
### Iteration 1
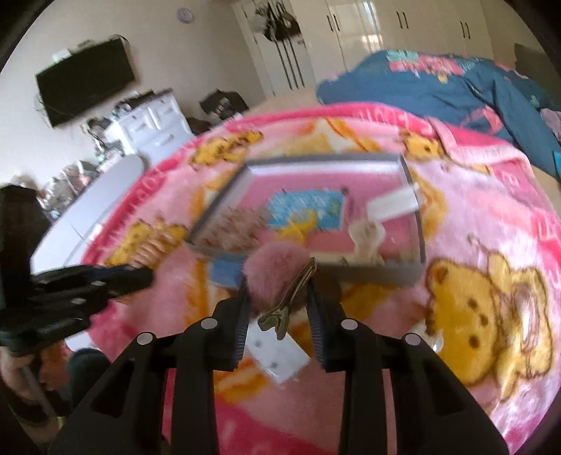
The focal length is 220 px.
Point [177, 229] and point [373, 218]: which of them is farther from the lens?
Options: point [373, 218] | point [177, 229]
point [177, 229]

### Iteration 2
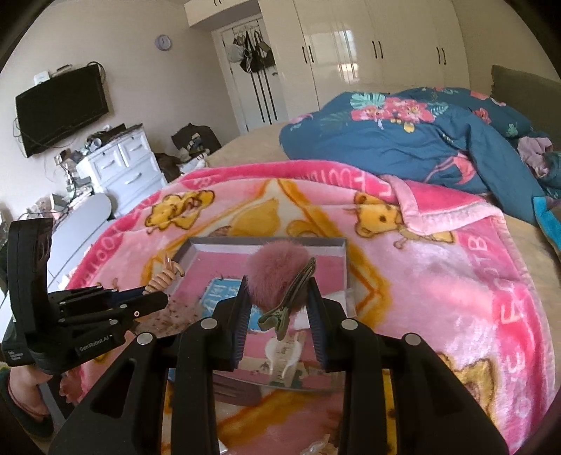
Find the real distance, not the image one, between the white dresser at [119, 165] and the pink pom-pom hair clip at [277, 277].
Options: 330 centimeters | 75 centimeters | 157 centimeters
157 centimeters
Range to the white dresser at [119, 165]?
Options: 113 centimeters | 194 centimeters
113 centimeters
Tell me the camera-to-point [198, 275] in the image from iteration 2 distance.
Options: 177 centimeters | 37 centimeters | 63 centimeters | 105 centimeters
37 centimeters
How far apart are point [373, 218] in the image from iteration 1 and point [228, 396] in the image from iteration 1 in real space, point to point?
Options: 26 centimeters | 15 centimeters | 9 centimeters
26 centimeters
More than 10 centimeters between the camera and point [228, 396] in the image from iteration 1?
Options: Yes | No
Yes
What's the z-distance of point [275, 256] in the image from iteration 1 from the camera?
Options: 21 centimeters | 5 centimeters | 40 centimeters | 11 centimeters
11 centimeters
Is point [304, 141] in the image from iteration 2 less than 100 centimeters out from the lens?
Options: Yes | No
Yes
